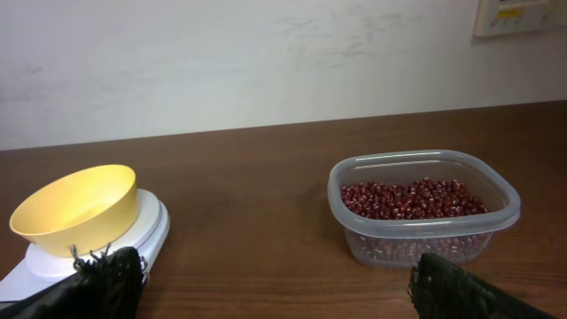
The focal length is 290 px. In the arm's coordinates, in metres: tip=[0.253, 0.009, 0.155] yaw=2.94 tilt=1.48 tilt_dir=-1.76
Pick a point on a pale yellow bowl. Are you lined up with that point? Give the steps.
Pale yellow bowl: at (73, 203)
Going straight down, the gripper lands: below the image
Gap right in the image: about -0.271 m
Gap up in the image: about 0.211 m
Image right, in the arm's axes = (cos(yaw), sin(yaw)) = (cos(2.94), sin(2.94)) = (-0.980, 0.200)
Image up, in the arm's axes = (-sin(yaw), cos(yaw)) = (-0.200, -0.980)
Move = gap right * image right + gap up * image up = -0.271 * (-0.980, 0.200) + 0.211 * (-0.200, -0.980) = (0.223, -0.261) m
Target = tip + move = (0.253, 0.009) + (0.223, -0.261) = (0.476, -0.252) m
Distance to move = sqrt(0.223^2 + (-0.261)^2) = 0.343 m
Lined up (within 0.02 m)? 0.343 >= 0.02, so no
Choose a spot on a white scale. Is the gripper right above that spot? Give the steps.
White scale: at (42, 269)
Going straight down, the gripper lands: below the image
Gap right in the image: about -0.260 m
Gap up in the image: about 0.129 m
Image right, in the arm's axes = (cos(yaw), sin(yaw)) = (cos(2.94), sin(2.94)) = (-0.980, 0.200)
Image up, in the arm's axes = (-sin(yaw), cos(yaw)) = (-0.200, -0.980)
Move = gap right * image right + gap up * image up = -0.260 * (-0.980, 0.200) + 0.129 * (-0.200, -0.980) = (0.229, -0.178) m
Target = tip + move = (0.253, 0.009) + (0.229, -0.178) = (0.482, -0.169) m
Distance to move = sqrt(0.229^2 + (-0.178)^2) = 0.290 m
Lined up (within 0.02 m)? 0.290 >= 0.02, so no
